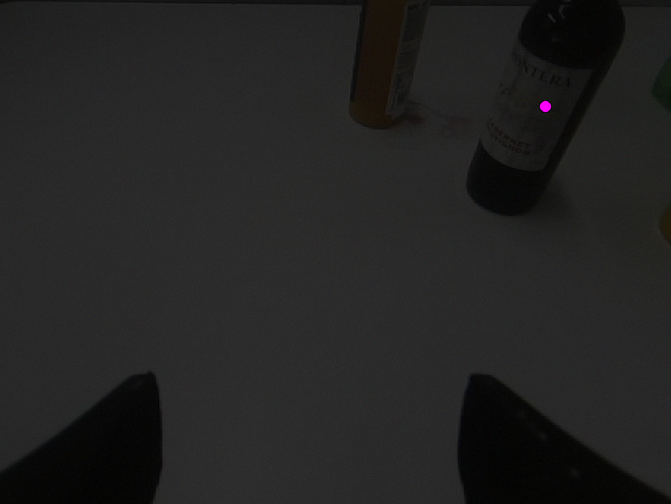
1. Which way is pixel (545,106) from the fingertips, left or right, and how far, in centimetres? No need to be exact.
right 16 centimeters
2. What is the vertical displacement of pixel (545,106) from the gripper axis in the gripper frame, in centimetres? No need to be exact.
up 4 centimeters
